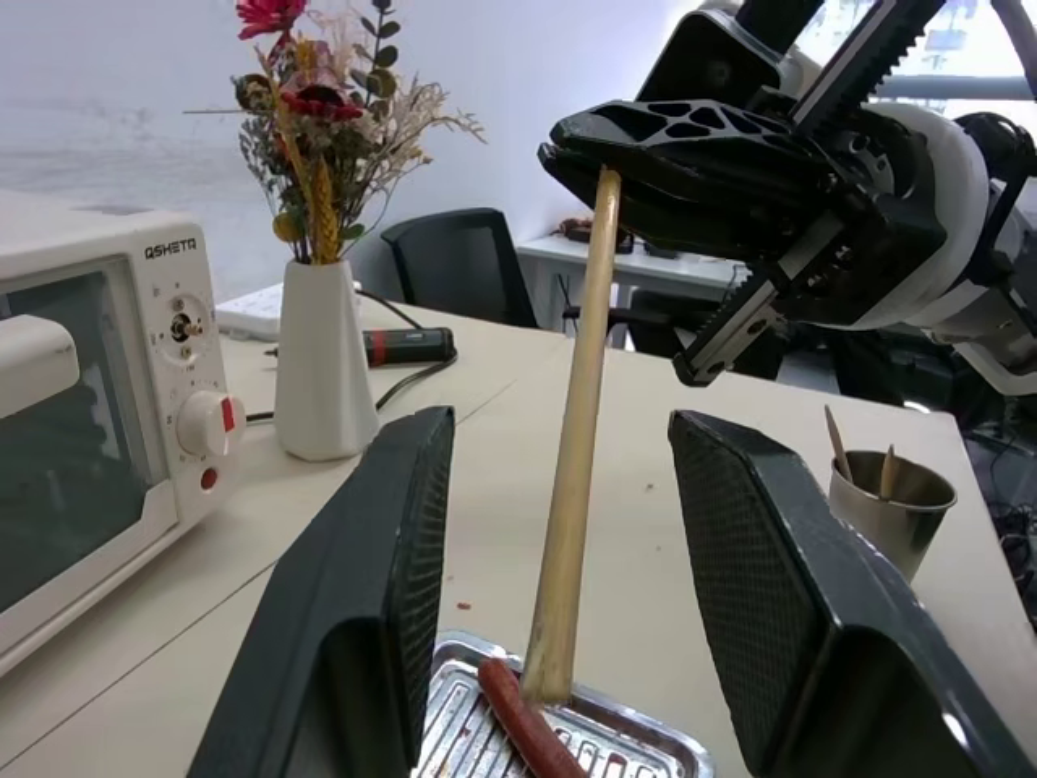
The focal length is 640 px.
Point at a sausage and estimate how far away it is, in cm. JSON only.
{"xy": [527, 728], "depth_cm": 26.6}
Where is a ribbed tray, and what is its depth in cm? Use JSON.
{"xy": [613, 741], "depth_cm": 27.0}
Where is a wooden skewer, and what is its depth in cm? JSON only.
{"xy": [553, 636], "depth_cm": 7.2}
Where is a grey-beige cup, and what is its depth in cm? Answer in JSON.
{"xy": [898, 525], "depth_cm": 33.5}
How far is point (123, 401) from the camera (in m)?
0.299
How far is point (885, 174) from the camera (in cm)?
17.3
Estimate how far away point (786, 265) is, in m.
0.178
